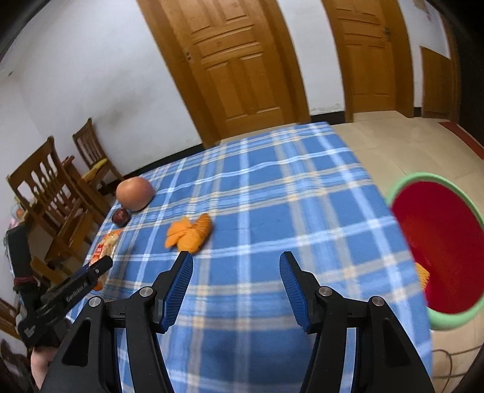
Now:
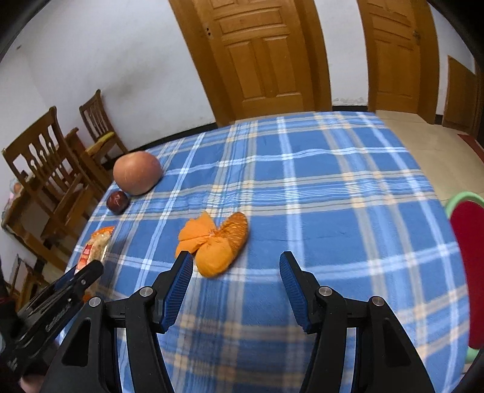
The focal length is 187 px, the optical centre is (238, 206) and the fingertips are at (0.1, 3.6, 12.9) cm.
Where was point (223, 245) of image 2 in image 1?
[194, 233]
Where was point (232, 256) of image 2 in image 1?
[200, 240]
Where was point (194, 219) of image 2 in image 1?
[178, 222]
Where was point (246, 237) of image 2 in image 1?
[210, 228]
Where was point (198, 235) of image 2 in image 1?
[179, 230]
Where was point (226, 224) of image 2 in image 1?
[196, 221]
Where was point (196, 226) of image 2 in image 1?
[179, 225]
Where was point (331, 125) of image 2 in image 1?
[283, 139]
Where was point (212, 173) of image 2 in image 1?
[190, 189]
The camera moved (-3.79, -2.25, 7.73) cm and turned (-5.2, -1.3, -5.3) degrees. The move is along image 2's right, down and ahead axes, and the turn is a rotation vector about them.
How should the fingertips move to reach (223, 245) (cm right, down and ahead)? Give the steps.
In image 1: (194, 233)
Lens distortion: small
Without the rotation = (194, 233) rotated by (5.2, 1.3, 5.3) degrees = (197, 212)
Shift in y = 212 - 245 = -33 px
Pixels from centre = 212 - 206 = 6 px
Depth = (focal length * move down - pixels from centre * move ahead) / shift = (187 * (-2.25) - 6 * 7.73) / (-33) = (-420.75 - 46.38) / (-33) = -467.13 / (-33) = 14.2 cm
Right of the camera = (x - centre x) * depth / focal length = (223 - 238) * 14.2 / 187 = -1.1 cm
Down from the camera = (y - centre y) * depth / focal length = (245 - 206) * 14.2 / 187 = 3.0 cm
From the fingertips = (right, down, depth) - fingertips = (-1.1, 3.0, 14.2) - (0.1, 3.6, 12.9) = (-1.2, -0.6, 1.3) cm
Is that point where the fingertips would close? maybe
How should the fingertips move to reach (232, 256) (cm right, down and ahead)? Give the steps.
In image 1: (200, 240)
Lens distortion: small
Without the rotation = (200, 240) rotated by (5.2, 1.3, 5.3) degrees = (203, 219)
Shift in y = 219 - 256 = -37 px
Pixels from centre = 219 - 206 = 13 px
Depth = (focal length * move down - pixels from centre * move ahead) / shift = (187 * (-2.25) - 13 * 7.73) / (-37) = (-420.75 - 100.49) / (-37) = -521.24 / (-37) = 14.1 cm
Right of the camera = (x - centre x) * depth / focal length = (232 - 238) * 14.1 / 187 = -0.5 cm
Down from the camera = (y - centre y) * depth / focal length = (256 - 206) * 14.1 / 187 = 3.8 cm
From the fingertips = (right, down, depth) - fingertips = (-0.5, 3.8, 14.1) - (0.1, 3.6, 12.9) = (-0.6, 0.2, 1.2) cm
Is that point where the fingertips would close? maybe
